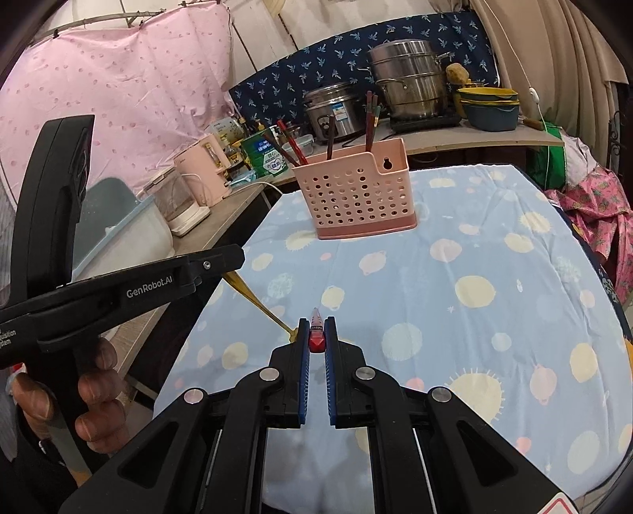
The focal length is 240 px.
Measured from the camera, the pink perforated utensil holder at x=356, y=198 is 38.4 centimeters away.
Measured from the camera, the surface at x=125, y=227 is 43.5 centimeters away.
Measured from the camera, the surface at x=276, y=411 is 6.3 centimeters away.
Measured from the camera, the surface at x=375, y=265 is 35.7 centimeters away.
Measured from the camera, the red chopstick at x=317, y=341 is 11.2 centimeters away.
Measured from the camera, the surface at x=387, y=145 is 36.6 centimeters away.
